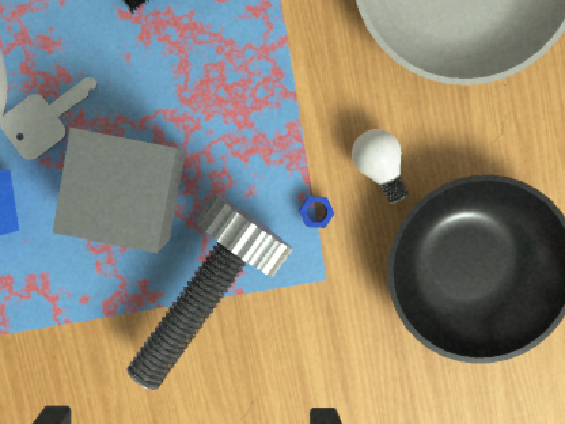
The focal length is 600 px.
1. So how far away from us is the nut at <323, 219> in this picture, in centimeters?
Approximately 32.0 cm.
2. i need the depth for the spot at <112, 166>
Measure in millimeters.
Approximately 270 mm.
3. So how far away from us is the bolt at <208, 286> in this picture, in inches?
Approximately 11.6 in.
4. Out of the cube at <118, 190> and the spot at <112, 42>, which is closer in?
The cube at <118, 190>.
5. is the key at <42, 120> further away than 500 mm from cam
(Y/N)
N.
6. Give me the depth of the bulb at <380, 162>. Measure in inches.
Approximately 12.0 in.
